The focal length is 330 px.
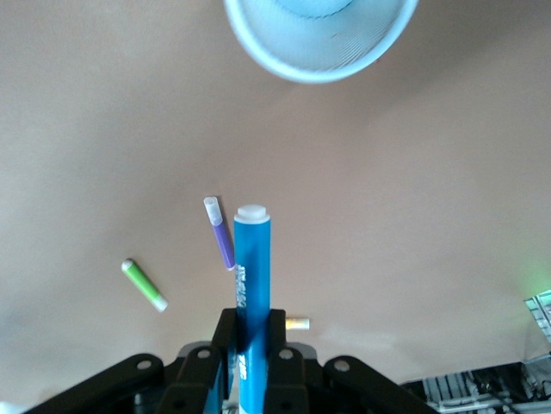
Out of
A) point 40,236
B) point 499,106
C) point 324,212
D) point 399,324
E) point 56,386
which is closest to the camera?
point 499,106

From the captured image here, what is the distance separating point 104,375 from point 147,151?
0.278 meters

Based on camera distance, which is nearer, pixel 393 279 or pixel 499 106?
pixel 499 106

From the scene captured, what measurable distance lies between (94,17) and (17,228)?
336mm

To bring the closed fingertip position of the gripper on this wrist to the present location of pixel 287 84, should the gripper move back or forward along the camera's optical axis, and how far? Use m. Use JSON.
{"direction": "forward", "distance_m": 0.124}

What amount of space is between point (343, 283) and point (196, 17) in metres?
0.396

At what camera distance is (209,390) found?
95 mm

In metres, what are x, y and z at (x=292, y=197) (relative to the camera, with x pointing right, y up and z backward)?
(0.017, 0.013, -0.383)

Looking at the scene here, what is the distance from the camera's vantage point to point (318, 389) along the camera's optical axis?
0.349ft

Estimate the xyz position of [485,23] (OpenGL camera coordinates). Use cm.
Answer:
(15.6, 13.8, -24.6)

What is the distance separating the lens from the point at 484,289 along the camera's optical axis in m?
0.499

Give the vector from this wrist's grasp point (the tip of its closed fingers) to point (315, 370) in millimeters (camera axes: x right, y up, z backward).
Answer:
(24, 3, 48)

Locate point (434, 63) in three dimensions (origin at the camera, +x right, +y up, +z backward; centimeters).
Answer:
(12.7, 11.8, -26.9)

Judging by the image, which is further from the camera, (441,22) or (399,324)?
(399,324)

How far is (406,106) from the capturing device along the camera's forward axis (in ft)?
0.974

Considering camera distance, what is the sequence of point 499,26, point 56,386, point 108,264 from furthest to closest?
point 56,386 > point 108,264 > point 499,26

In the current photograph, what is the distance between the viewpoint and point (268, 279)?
0.143 meters

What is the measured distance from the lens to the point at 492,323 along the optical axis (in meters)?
0.575

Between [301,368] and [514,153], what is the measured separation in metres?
0.330

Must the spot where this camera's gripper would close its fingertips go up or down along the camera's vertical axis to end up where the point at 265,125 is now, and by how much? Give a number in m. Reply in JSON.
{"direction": "up", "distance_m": 0.139}

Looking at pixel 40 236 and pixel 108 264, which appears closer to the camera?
pixel 40 236

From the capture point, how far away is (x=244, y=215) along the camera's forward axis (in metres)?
0.137

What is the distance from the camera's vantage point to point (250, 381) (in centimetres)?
15.4

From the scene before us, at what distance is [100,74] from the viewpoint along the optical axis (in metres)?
0.290

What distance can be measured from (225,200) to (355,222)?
161 millimetres

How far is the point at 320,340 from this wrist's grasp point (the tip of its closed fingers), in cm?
54.1

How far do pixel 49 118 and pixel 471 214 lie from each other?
0.466 metres
